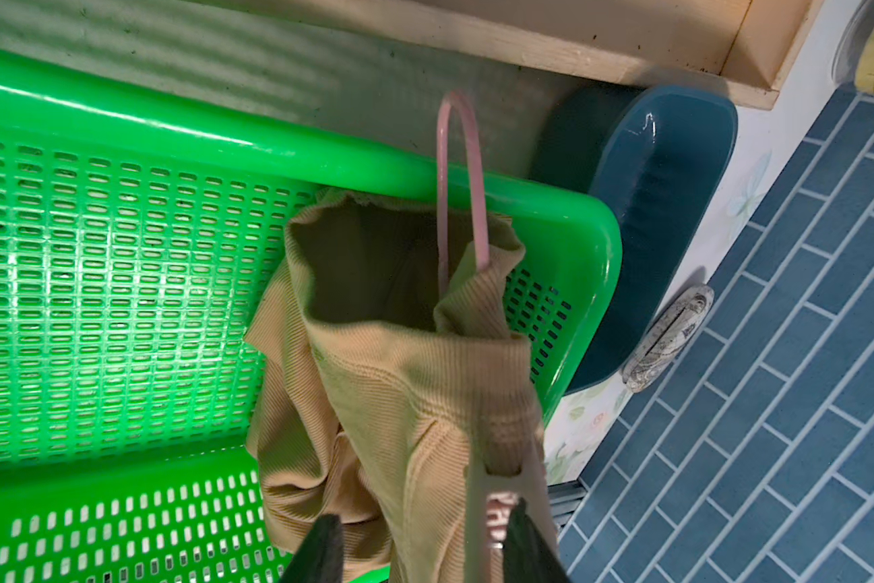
1. To aim at the green basket @ <38, 220>, where should the TCP go, across and up or down?
A) 16.5 cm to the left, 1.5 cm up
B) 16.5 cm to the right, 1.5 cm up
A
2. What's the distance from the claw tips to the tan cloth @ <397, 372>?
A) 3.3 cm
B) 6.3 cm
B
3. How far ahead of the fingertips, along the approach axis, is the green basket @ <38, 220>?
A) 12.1 cm
B) 6.8 cm
C) 3.8 cm
A
